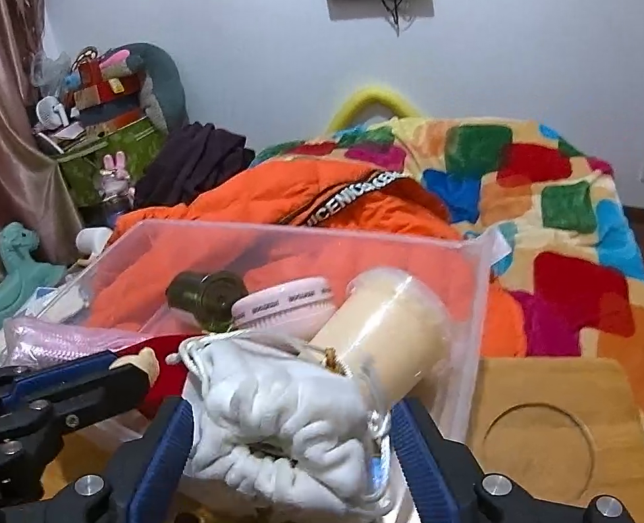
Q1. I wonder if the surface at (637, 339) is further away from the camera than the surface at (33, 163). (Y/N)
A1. N.

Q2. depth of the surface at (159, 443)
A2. 0.08 m.

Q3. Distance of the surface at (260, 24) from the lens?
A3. 1.52 m.

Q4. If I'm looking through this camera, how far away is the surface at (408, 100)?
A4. 1.59 m.

